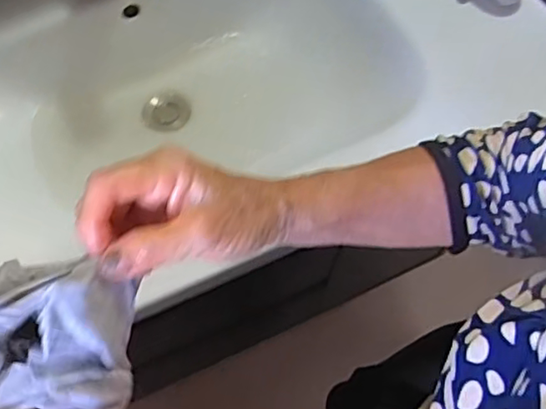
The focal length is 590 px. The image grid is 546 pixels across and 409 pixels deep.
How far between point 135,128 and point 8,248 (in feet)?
0.732

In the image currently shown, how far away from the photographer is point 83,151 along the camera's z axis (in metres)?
0.685

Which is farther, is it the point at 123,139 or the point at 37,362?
the point at 123,139

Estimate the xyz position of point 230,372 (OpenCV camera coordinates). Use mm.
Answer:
(-92, 334, 1217)

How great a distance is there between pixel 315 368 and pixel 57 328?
1004 millimetres

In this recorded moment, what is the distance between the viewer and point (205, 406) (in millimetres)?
1200

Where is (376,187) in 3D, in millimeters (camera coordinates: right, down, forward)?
(62, -12, 373)

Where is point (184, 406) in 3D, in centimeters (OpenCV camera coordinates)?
(-17.9, 39.5, 119.2)

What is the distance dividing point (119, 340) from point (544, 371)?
0.202 m

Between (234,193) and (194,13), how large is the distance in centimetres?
43.8

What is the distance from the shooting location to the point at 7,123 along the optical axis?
617 mm

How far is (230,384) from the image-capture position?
3.989 feet

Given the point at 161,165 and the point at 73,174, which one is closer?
the point at 161,165

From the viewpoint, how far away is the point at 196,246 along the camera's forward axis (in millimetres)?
302

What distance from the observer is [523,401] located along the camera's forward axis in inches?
11.23

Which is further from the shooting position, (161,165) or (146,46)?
(146,46)

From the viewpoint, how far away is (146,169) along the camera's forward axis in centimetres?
30.0

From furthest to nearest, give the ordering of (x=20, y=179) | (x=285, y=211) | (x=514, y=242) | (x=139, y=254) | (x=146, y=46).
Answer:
(x=146, y=46) → (x=20, y=179) → (x=514, y=242) → (x=285, y=211) → (x=139, y=254)

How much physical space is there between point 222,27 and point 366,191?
0.421 metres

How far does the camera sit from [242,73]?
2.452 ft

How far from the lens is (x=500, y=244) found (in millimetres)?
419

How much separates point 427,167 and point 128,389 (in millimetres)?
229

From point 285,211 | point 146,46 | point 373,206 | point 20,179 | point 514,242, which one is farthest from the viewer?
point 146,46
